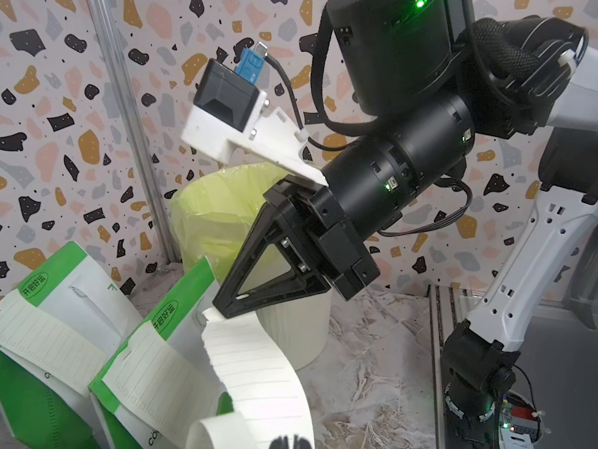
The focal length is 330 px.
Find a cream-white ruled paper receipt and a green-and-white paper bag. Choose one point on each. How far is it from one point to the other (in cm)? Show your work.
Cream-white ruled paper receipt: at (24, 329), depth: about 38.7 cm
Green-and-white paper bag: at (76, 301), depth: about 47.2 cm
Offset in the image plane: about 2.4 cm
Depth offset = 47.2 - 38.7 = 8.5 cm
Straight-line distance = sqrt(offset in the image plane^2 + depth offset^2) = sqrt(2.4^2 + 8.5^2) = 8.8 cm
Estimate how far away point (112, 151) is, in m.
0.77
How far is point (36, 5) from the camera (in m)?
0.58
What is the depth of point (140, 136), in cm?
81.2
